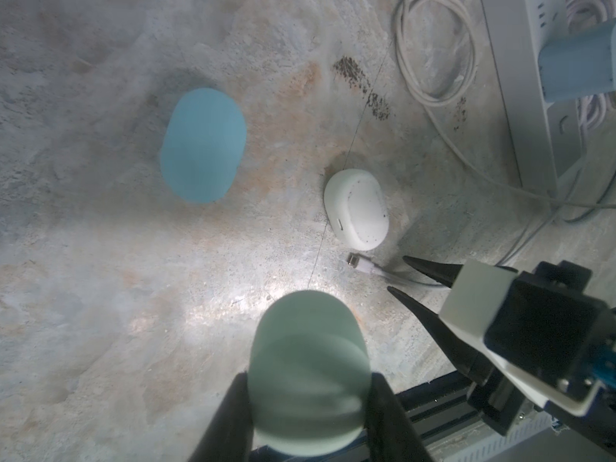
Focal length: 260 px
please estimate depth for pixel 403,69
~0.201 m
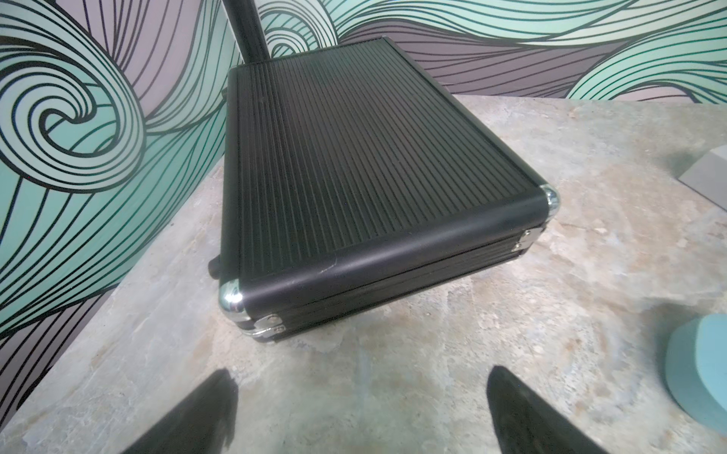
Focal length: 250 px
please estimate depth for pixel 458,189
~0.169 m
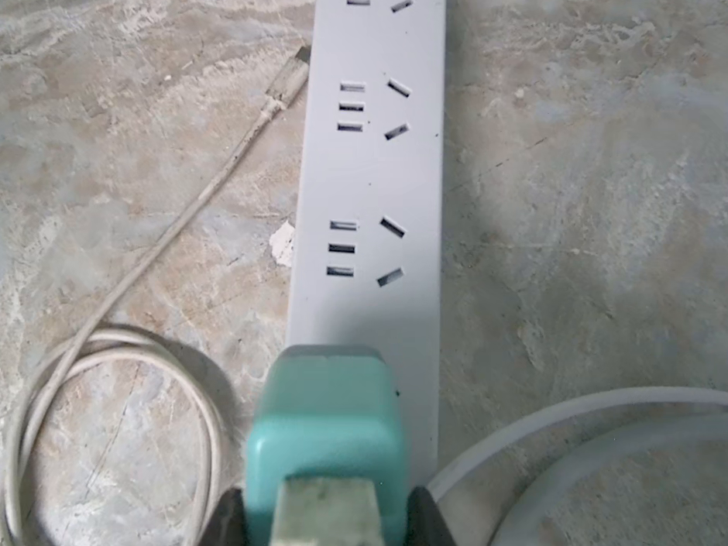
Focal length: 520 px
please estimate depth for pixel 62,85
~0.186 m
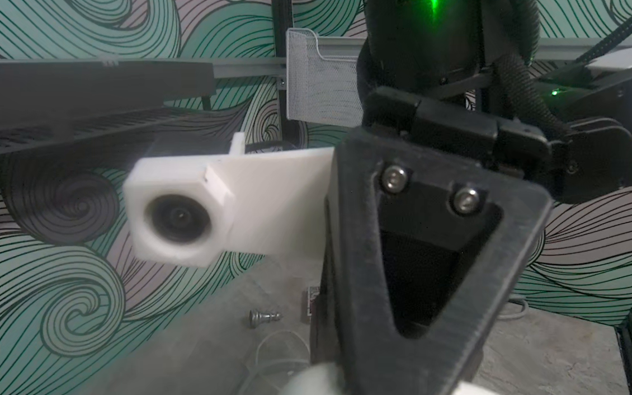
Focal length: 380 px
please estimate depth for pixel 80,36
~0.555 m
